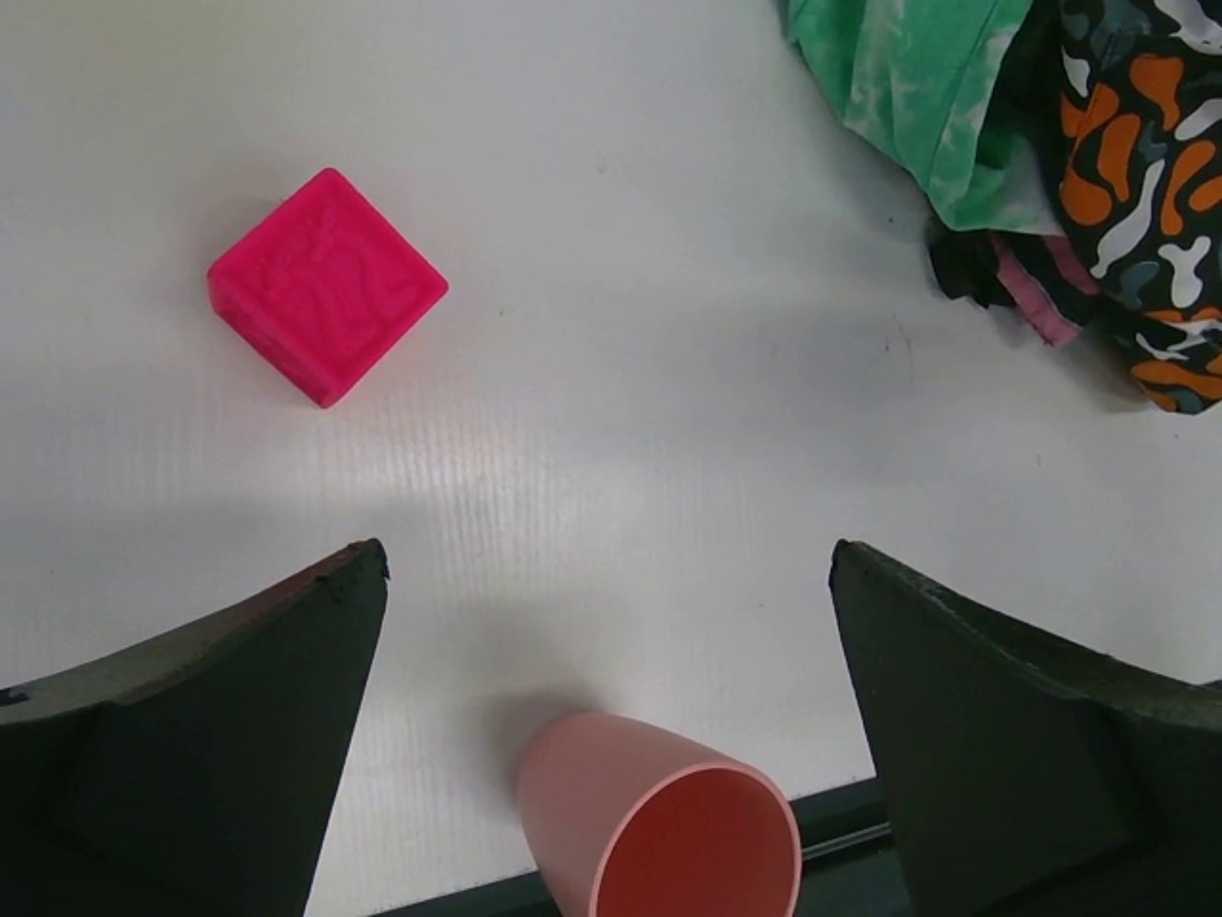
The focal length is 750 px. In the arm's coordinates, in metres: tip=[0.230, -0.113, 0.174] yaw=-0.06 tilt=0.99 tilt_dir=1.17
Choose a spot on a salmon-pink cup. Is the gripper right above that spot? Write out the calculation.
Salmon-pink cup: pixel (608, 845)
Where the gripper would land: (427, 522)
Gap right in the image ≈ 0.028 m
Gap up in the image ≈ -0.087 m
Image right, in the arm's axes = (cos(yaw), sin(yaw)) = (cos(-0.06), sin(-0.06)) = (0.998, -0.060)
Image up, in the arm's axes = (-sin(yaw), cos(yaw)) = (0.060, 0.998)
Move = gap right × image right + gap up × image up = 0.028 × (0.998, -0.060) + (-0.087) × (0.060, 0.998) = (0.023, -0.089) m
Target = tip + move = (0.230, -0.113) + (0.023, -0.089) = (0.253, -0.202) m
Length of the move = √(0.023² + (-0.089)²) = 0.092 m
Lined up (within 0.02 m)? 0.092 ≥ 0.02, so no
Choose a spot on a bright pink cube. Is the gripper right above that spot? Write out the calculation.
Bright pink cube: pixel (319, 287)
Where the gripper would land: (427, 522)
Gap right in the image ≈ -0.045 m
Gap up in the image ≈ 0.075 m
Image right, in the arm's axes = (cos(yaw), sin(yaw)) = (cos(-0.06), sin(-0.06)) = (0.998, -0.060)
Image up, in the arm's axes = (-sin(yaw), cos(yaw)) = (0.060, 0.998)
Move = gap right × image right + gap up × image up = -0.045 × (0.998, -0.060) + 0.075 × (0.060, 0.998) = (-0.040, 0.078) m
Target = tip + move = (0.230, -0.113) + (-0.040, 0.078) = (0.190, -0.035) m
Length of the move = √((-0.040)² + 0.078²) = 0.088 m
Lined up (within 0.02 m)? 0.088 ≥ 0.02, so no
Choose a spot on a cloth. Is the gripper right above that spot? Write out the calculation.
Cloth: pixel (905, 71)
Where the gripper would land: (427, 522)
Gap right in the image ≈ 0.201 m
Gap up in the image ≈ 0.200 m
Image right, in the arm's axes = (cos(yaw), sin(yaw)) = (cos(-0.06), sin(-0.06)) = (0.998, -0.060)
Image up, in the arm's axes = (-sin(yaw), cos(yaw)) = (0.060, 0.998)
Move = gap right × image right + gap up × image up = 0.201 × (0.998, -0.060) + 0.200 × (0.060, 0.998) = (0.213, 0.188) m
Target = tip + move = (0.230, -0.113) + (0.213, 0.188) = (0.443, 0.075) m
Length of the move = √(0.213² + 0.188²) = 0.284 m
Lined up (within 0.02 m)? 0.284 ≥ 0.02, so no
